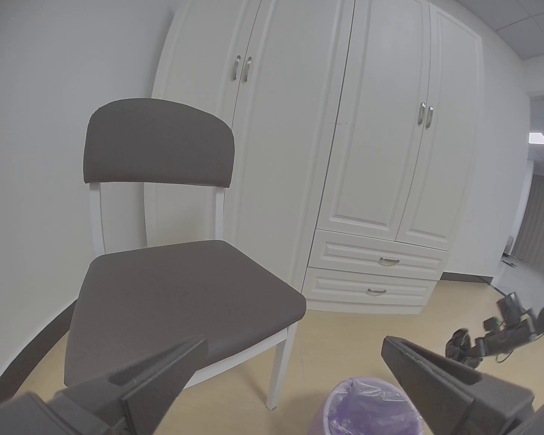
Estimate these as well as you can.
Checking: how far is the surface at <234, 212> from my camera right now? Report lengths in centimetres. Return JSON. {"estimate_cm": 82.5}
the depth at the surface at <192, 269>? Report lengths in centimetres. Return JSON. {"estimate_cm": 38.2}
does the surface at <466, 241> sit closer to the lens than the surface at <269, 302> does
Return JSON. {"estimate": false}
